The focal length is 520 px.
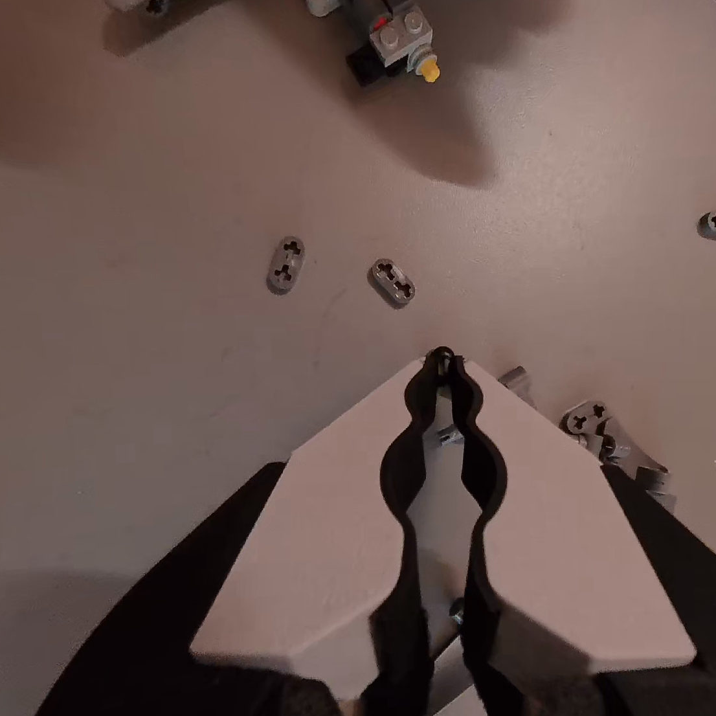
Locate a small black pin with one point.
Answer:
[441, 354]

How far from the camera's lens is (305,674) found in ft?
0.20

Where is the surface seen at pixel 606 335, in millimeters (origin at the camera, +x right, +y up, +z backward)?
(85, 7, -168)

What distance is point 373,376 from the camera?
167 mm

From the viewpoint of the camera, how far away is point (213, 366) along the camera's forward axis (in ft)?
0.54

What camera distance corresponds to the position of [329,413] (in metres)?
0.17

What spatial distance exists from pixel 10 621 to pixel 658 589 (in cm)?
17.7

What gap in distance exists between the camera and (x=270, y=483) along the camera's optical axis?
91 millimetres

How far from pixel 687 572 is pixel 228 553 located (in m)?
0.07

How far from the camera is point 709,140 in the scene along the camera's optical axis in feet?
0.56

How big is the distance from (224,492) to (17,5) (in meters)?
0.14

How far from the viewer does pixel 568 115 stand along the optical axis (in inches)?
6.68

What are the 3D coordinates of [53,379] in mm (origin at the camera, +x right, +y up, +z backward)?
(-83, -8, -164)

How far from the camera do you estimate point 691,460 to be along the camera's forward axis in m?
0.17
